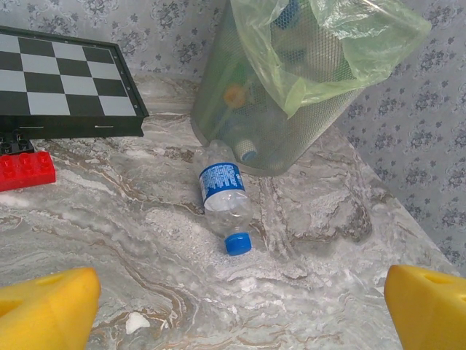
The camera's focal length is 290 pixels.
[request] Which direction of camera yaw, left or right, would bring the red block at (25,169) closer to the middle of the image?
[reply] Left
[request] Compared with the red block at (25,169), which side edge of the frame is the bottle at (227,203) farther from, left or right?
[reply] Left
